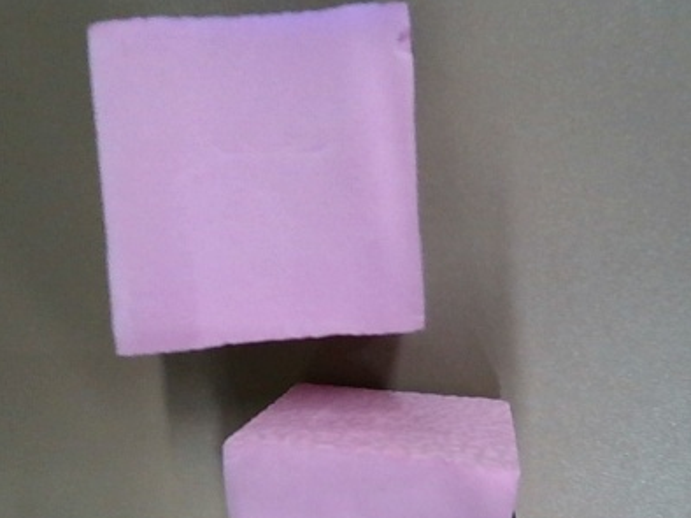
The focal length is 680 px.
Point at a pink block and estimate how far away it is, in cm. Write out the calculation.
Pixel: (260, 164)
Edges: (248, 17), (269, 339)
Span in pixels = √((269 − 248)² + (339 − 17)²) = 323 px
Physical span ≈ 6.1 cm
Distance = focal length × physical span / span in pixels = 680 × 6.1 / 323 = 12.8 cm
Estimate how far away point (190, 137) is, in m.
0.127
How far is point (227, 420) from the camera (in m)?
0.194
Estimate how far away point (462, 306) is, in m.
0.189
